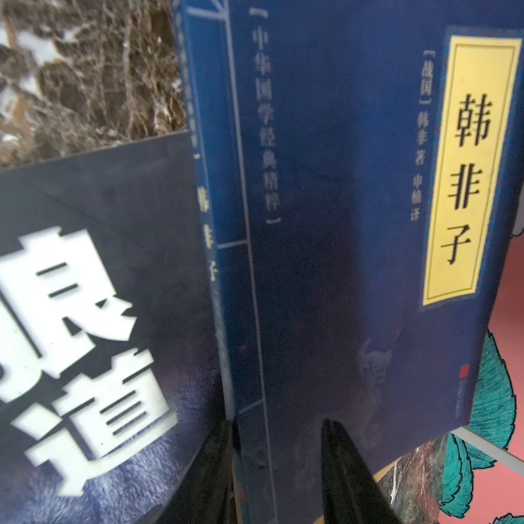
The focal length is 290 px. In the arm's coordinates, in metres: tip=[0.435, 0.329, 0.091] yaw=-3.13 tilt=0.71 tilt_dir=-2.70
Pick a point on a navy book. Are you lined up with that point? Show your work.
Navy book: pixel (358, 227)
Spot straight below the gripper: (262, 432)
Offset right in the image ≈ 0.035 m
Offset up in the image ≈ 0.063 m
Image right, in the arm's axes = (cos(yaw), sin(yaw)) = (cos(-3.13), sin(-3.13)) = (-1.000, -0.012)
Image up, in the arm's axes = (-sin(yaw), cos(yaw)) = (0.012, -1.000)
Move = offset right · image right + offset up · image up = 0.035 · (-1.000, -0.012) + 0.063 · (0.012, -1.000) = (-0.034, -0.063) m
Goal = tip + move = (0.435, 0.329) + (-0.034, -0.063) = (0.401, 0.266) m
Distance to move = √((-0.034)² + (-0.063)²) = 0.072 m
Lined up (within 0.02 m)? 0.072 ≥ 0.02, so no
